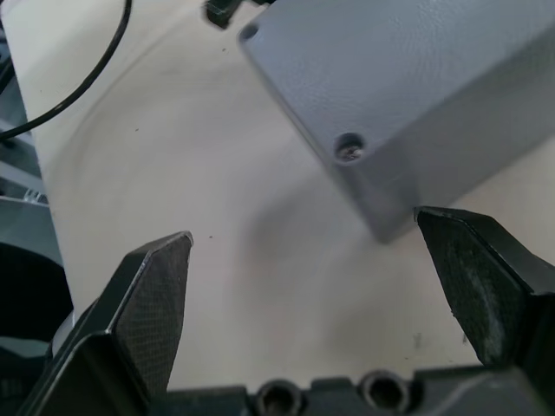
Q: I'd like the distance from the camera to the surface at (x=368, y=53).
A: It's roughly 8.9 centimeters from the lens.
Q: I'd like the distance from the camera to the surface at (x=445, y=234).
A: It's roughly 8.7 centimeters from the lens.
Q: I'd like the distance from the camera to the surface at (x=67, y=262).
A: It's roughly 20.5 centimeters from the lens.
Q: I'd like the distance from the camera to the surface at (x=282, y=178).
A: It's roughly 15.4 centimeters from the lens.
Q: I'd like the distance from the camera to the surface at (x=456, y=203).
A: It's roughly 11.8 centimeters from the lens.
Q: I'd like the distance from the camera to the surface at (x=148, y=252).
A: It's roughly 7.8 centimeters from the lens.
